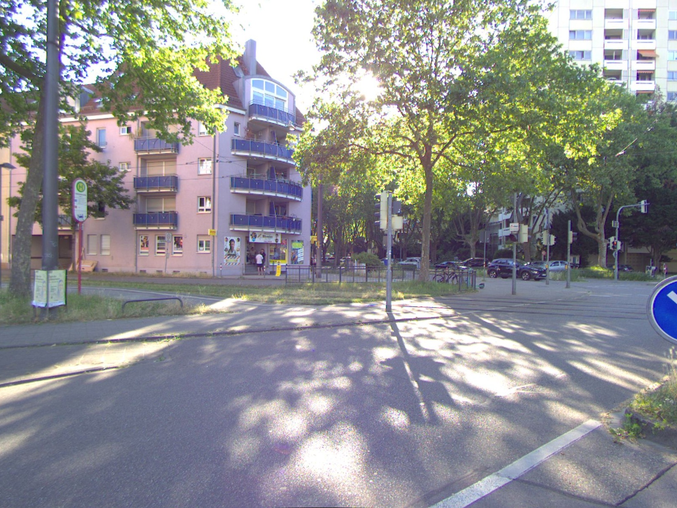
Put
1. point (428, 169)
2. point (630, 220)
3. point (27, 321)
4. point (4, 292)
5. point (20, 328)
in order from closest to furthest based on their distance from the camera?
1. point (20, 328)
2. point (27, 321)
3. point (4, 292)
4. point (428, 169)
5. point (630, 220)

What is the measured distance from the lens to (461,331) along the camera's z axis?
29.0 ft

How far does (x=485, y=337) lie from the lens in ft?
27.4

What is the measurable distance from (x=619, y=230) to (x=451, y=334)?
5519 cm

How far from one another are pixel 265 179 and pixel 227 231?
4935mm

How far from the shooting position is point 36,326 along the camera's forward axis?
8.64 m

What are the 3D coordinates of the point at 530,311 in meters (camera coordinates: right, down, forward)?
(5.66, 1.62, 12.46)

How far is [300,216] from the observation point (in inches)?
1419

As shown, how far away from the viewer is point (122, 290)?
47.2 ft

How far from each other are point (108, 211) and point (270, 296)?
2417 cm

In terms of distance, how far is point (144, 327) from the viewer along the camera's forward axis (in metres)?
8.63

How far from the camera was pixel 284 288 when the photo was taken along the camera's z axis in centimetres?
1809

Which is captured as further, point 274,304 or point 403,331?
point 274,304

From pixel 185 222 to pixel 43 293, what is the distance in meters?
21.9

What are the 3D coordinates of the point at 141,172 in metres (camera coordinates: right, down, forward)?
(-15.50, -6.21, 32.40)

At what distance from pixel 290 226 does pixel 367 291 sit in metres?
18.6

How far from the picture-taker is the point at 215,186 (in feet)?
99.6

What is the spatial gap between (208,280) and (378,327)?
50.4ft

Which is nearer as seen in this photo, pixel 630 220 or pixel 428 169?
pixel 428 169

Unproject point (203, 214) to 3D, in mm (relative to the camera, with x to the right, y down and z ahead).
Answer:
(-10036, -2768, 30577)

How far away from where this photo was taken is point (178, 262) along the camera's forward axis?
31023 millimetres

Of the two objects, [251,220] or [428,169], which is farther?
[251,220]

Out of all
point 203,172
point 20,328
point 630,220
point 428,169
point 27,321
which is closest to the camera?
point 20,328
